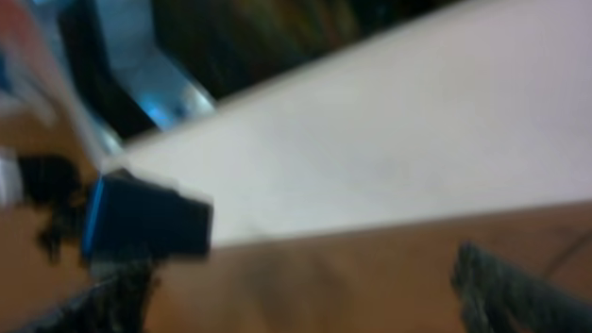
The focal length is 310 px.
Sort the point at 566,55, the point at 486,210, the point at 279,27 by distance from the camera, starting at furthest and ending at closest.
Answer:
the point at 279,27, the point at 486,210, the point at 566,55

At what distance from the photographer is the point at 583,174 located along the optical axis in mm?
499

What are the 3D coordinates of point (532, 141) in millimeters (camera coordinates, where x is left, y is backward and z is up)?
(-391, -510, 41)

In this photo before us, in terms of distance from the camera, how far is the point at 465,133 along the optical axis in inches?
21.50

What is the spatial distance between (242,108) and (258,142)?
0.090m

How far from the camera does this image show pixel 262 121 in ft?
2.324

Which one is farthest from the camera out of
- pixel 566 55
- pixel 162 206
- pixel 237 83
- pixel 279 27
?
pixel 237 83

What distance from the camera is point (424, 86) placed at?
544 mm

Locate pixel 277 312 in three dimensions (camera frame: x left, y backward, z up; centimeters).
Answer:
(3.4, -55.0, -26.3)

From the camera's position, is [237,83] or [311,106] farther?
[237,83]

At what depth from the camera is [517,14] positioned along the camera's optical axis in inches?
18.04

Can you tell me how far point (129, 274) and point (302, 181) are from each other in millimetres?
640

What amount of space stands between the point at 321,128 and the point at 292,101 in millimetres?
86

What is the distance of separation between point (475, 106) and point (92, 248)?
59.5cm

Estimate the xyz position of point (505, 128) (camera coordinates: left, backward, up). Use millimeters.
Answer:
(-353, -518, 64)

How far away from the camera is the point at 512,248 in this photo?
18.90 inches

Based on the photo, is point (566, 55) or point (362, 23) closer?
point (566, 55)

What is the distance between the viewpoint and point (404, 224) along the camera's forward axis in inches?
25.82

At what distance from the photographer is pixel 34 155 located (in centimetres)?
35.7

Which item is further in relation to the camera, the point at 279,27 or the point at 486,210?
the point at 279,27

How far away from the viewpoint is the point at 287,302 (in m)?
0.567

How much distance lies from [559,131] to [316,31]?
45.2cm

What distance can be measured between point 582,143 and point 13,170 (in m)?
0.782
